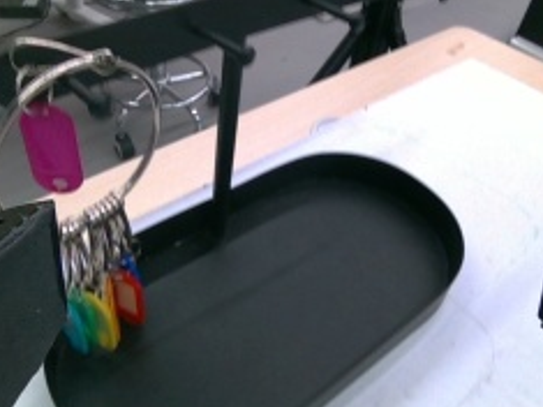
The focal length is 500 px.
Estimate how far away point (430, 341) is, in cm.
32.7
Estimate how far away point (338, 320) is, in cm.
33.1
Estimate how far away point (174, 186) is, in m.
0.44
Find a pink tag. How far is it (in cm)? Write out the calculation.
Pixel: (51, 156)
Opposite edges: (29, 152), (74, 141)
Size in pixels = sqrt((74 - 29)^2 + (152 - 141)^2) = 46 px
Actual size: about 1.9 cm
Depth = focal length * actual size / size in pixels = 500 * 1.9 / 46 = 20.7 cm
